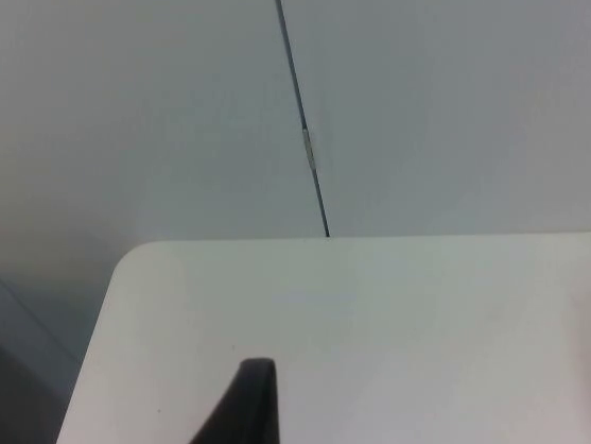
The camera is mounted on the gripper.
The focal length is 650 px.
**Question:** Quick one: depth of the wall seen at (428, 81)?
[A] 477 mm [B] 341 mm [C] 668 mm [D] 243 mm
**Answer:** [A] 477 mm

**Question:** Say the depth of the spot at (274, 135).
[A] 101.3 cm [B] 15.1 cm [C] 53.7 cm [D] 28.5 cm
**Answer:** [C] 53.7 cm

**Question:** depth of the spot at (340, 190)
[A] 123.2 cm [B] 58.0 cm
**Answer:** [B] 58.0 cm

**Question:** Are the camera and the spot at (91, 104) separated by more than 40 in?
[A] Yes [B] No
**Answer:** [B] No

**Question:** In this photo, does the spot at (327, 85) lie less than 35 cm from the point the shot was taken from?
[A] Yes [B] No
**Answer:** [B] No

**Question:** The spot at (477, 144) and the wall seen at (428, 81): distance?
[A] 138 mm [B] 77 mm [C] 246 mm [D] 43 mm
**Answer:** [B] 77 mm

